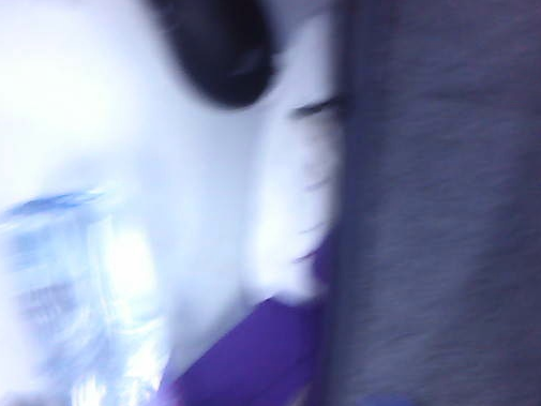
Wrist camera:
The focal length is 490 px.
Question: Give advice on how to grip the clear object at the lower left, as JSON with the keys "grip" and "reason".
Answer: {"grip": "close gently around its sides", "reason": "it looks like thin clear plastic that could crumple if squeezed hard"}

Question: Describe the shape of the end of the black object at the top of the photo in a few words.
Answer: Rounded and blunt

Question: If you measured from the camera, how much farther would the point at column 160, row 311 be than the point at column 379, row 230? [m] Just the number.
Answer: 0.061

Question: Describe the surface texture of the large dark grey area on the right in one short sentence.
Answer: It looks like matte fabric with a faint mottled texture.

